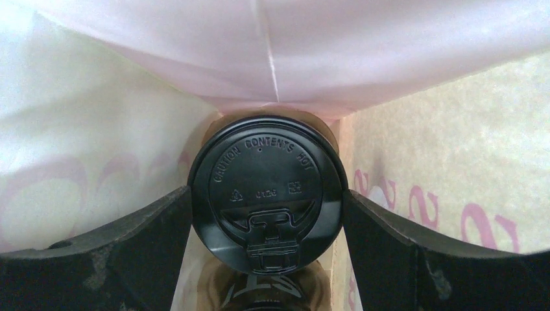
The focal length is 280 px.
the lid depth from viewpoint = 0.139 meters
